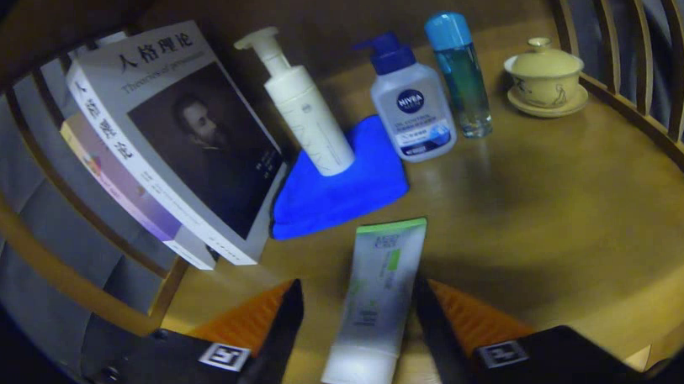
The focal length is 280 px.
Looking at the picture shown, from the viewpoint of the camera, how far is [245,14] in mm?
240

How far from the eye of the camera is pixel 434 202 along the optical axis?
0.680 feet

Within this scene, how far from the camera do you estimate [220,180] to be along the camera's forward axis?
22.3cm

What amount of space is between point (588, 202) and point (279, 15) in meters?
0.356

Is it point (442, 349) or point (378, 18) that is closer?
point (442, 349)

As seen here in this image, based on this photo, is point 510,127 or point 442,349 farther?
point 510,127

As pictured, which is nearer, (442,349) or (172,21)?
(442,349)

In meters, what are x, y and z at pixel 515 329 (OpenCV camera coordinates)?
(0.067, 0.066, 0.081)

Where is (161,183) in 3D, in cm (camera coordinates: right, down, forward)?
(-13.3, -0.5, 17.1)

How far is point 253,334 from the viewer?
95 mm

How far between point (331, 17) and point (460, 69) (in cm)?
16.0

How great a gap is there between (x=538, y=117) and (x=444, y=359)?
0.265m

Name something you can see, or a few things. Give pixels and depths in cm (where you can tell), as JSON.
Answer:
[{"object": "slim clear blue bottle", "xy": [462, 76]}, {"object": "folded blue cloth", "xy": [340, 185], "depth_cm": 23.8}, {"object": "white pump bottle", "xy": [306, 109], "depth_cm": 22.5}, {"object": "saucer", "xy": [558, 112], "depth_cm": 18.3}, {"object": "slatted wooden rail", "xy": [67, 285]}, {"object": "wooden countertop", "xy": [559, 223], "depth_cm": 14.0}]

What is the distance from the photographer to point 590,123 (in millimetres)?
175

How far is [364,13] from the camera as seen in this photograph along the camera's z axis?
23.2 centimetres

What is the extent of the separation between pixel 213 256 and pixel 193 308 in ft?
0.231

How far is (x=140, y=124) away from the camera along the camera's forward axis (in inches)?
6.11

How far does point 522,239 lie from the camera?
0.486 ft
